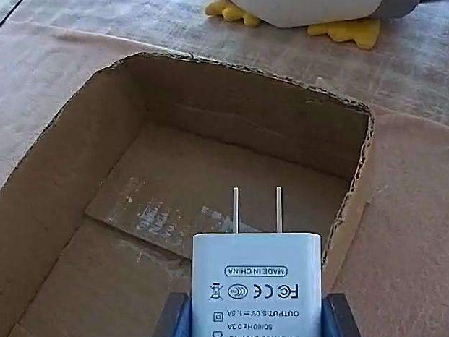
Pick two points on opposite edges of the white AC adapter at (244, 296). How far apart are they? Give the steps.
True span: about 3.3 cm
Edges: (191, 296), (321, 296)
Span in the image = 321 - 191 = 130 px
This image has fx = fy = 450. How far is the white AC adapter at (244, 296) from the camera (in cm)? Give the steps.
Depth = focal length * true span / span in the image = 450 * 3.3 / 130 = 11.4 cm
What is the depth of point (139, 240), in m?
0.25
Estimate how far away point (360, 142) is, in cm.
21.5
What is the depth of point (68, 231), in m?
0.26
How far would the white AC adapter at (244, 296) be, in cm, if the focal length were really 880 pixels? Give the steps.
Depth = focal length * true span / span in the image = 880 * 3.3 / 130 = 22.3 cm
